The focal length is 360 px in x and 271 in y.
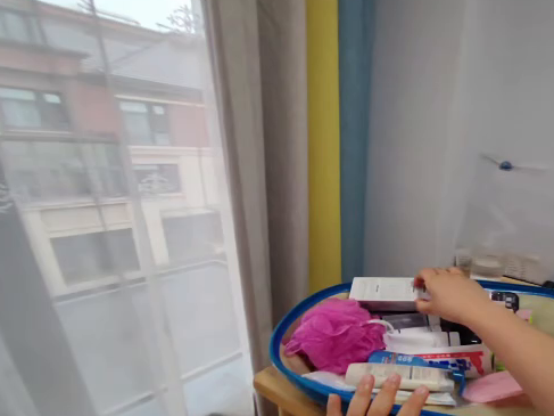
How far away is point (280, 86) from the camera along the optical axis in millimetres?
661

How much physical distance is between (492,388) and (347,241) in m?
0.532

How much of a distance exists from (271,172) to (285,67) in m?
0.229

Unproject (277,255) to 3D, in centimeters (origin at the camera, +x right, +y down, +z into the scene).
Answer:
(0.6, 12.9, 77.5)

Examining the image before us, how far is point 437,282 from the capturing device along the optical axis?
0.416 m

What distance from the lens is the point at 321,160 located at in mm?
713

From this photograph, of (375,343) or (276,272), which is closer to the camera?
(375,343)

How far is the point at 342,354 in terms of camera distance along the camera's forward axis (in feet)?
1.363

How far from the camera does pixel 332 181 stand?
0.735 metres

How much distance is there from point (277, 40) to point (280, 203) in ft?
1.162

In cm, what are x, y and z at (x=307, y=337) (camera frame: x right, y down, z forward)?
(3.4, 20.5, 42.8)

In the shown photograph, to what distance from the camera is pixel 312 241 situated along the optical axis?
763 mm

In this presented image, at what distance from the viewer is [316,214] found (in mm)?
751

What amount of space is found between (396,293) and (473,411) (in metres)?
0.226

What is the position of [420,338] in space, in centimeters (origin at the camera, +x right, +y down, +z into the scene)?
(18.2, 23.0, 43.0)

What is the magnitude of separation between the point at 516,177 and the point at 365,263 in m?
0.499

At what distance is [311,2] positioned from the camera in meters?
0.621

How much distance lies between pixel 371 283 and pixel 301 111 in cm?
41.1

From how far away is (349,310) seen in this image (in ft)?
1.463
